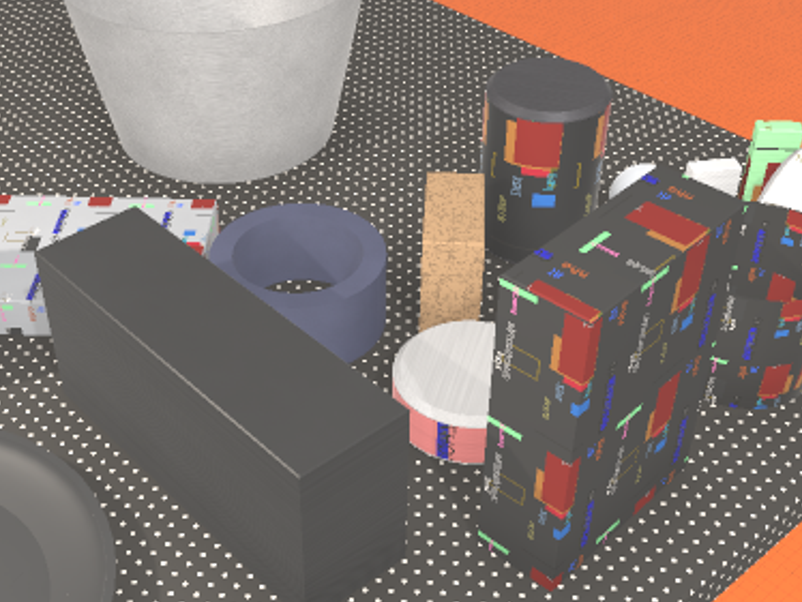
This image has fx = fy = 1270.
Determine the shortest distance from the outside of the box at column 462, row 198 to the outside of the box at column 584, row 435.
9.9 cm.

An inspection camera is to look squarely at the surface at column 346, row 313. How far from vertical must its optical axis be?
90°.

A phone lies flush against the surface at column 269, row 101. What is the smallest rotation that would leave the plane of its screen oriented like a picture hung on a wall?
12°.

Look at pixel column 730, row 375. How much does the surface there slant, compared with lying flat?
86°.

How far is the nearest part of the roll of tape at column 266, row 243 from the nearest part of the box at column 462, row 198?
2.0 cm.

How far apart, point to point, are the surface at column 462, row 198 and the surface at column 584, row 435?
23.1 cm.

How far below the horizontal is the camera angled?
38°.

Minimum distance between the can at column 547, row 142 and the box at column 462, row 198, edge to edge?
1.3 cm.

